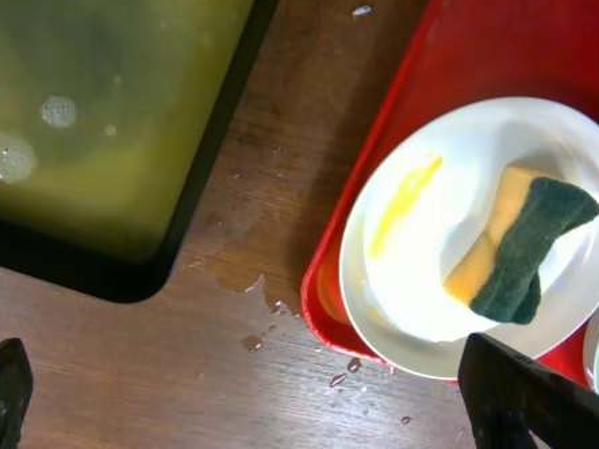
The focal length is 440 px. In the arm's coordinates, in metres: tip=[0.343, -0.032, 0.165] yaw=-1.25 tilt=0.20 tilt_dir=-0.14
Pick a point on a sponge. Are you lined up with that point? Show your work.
Sponge: pixel (542, 206)
Where the gripper would land: (221, 182)
Error right in the picture: about 0.183 m
Error up in the picture: about -0.008 m
Picture right, in the arm's axes = (cos(yaw), sin(yaw)) = (cos(-1.25), sin(-1.25)) = (0.315, -0.949)
Picture up, in the arm's axes = (-sin(yaw), cos(yaw)) = (0.949, 0.315)
Move = error right * picture right + error up * picture up = 0.183 * (0.315, -0.949) + (-0.008) * (0.949, 0.315) = (0.050, -0.176) m
Goal = tip + move = (0.343, -0.032) + (0.050, -0.176) = (0.393, -0.208) m
Length of the move = sqrt(0.050^2 + (-0.176)^2) = 0.183 m
Lined up (within 0.02 m)? 0.183 >= 0.02, so no
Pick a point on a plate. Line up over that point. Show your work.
Plate: pixel (528, 131)
Where the gripper would land: (221, 182)
Error right in the picture: about 0.185 m
Error up in the picture: about 0.031 m
Picture right, in the arm's axes = (cos(yaw), sin(yaw)) = (cos(-1.25), sin(-1.25)) = (0.315, -0.949)
Picture up, in the arm's axes = (-sin(yaw), cos(yaw)) = (0.949, 0.315)
Move = error right * picture right + error up * picture up = 0.185 * (0.315, -0.949) + 0.031 * (0.949, 0.315) = (0.088, -0.166) m
Goal = tip + move = (0.343, -0.032) + (0.088, -0.166) = (0.431, -0.198) m
Length of the move = sqrt(0.088^2 + (-0.166)^2) = 0.188 m
Lined up before moving (within 0.02 m)? 0.188 >= 0.02, so no
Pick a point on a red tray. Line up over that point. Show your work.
Red tray: pixel (528, 23)
Where the gripper would land: (221, 182)
Error right in the picture: about 0.174 m
Error up in the picture: about 0.093 m
Picture right, in the arm's axes = (cos(yaw), sin(yaw)) = (cos(-1.25), sin(-1.25)) = (0.315, -0.949)
Picture up, in the arm's axes = (-sin(yaw), cos(yaw)) = (0.949, 0.315)
Move = error right * picture right + error up * picture up = 0.174 * (0.315, -0.949) + 0.093 * (0.949, 0.315) = (0.143, -0.136) m
Goal = tip + move = (0.343, -0.032) + (0.143, -0.136) = (0.486, -0.168) m
Length of the move = sqrt(0.143^2 + (-0.136)^2) = 0.197 m
Lined up before moving (within 0.02 m)? 0.197 >= 0.02, so no
